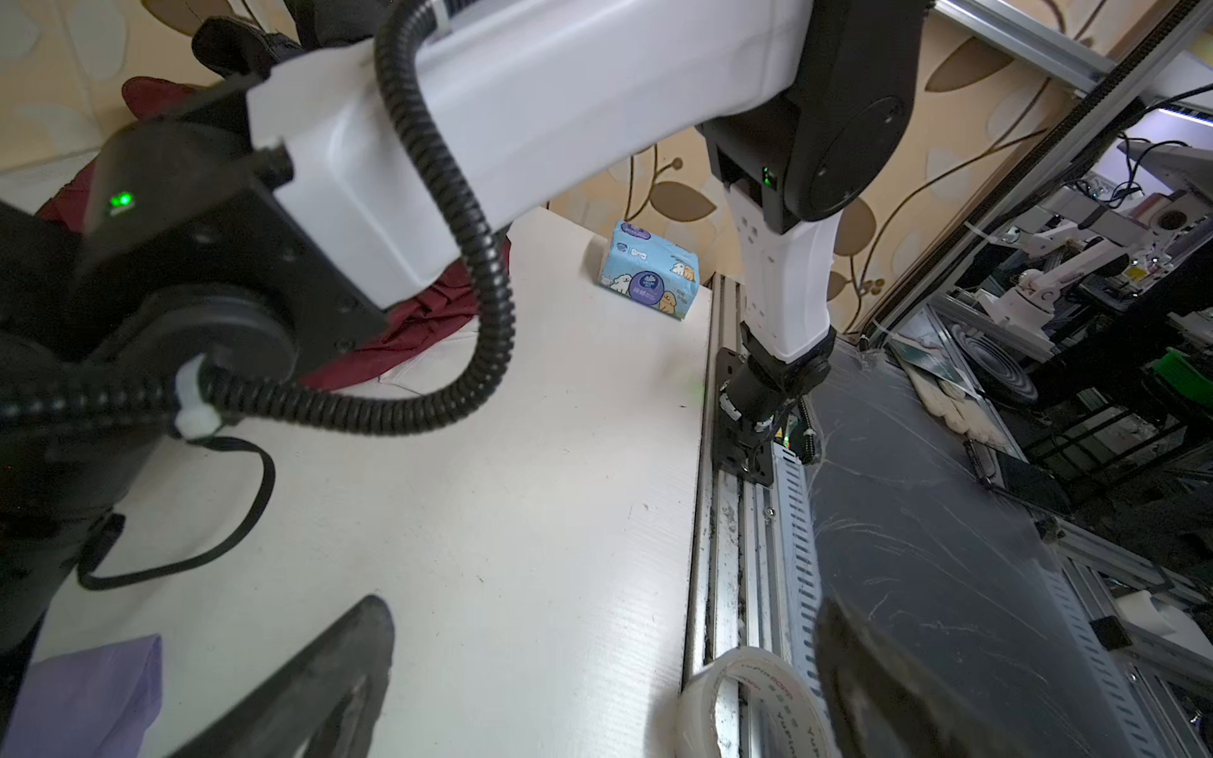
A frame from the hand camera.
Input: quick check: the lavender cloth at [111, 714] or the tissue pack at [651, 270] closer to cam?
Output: the lavender cloth
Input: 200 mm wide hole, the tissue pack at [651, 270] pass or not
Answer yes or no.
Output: yes
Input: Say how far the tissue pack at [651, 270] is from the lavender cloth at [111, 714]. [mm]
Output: 548 mm
